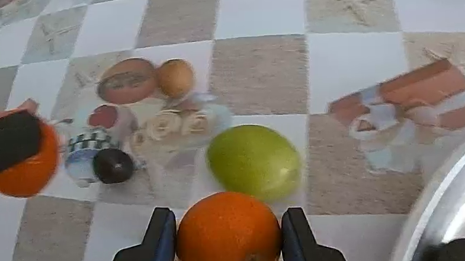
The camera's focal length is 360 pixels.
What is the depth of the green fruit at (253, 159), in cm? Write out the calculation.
True size ≈ 4.9 cm
Endpoints: (209, 146), (299, 174)
Size in the image = √((299 − 209)² + (174 − 146)²) = 94 px
Distance from the camera = focal length × true size ÷ size in the image = 360 × 4.9 ÷ 94 = 18.8 cm
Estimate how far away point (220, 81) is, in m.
0.242
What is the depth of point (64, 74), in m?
0.290
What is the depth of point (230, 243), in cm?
10.7
